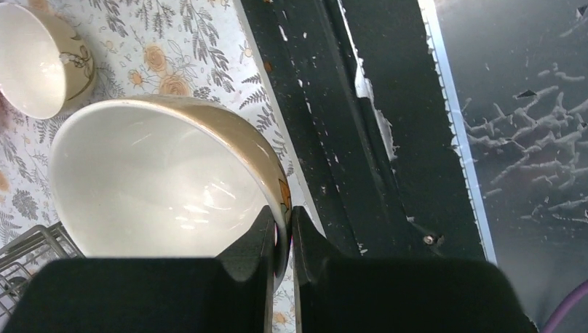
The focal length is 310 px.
lens-to-surface at (213, 111) distance: 5.3in
lens-to-surface at (136, 193) distance: 6.8in
lens-to-surface at (94, 235) distance: 6.3in
lens-to-surface at (340, 101) distance: 11.8in
lens-to-surface at (159, 212) distance: 7.2in
lens-to-surface at (249, 111) distance: 13.1in
distance from camera to the surface at (188, 323): 1.2in
the surface at (249, 111) distance from the surface at (94, 235): 8.1in
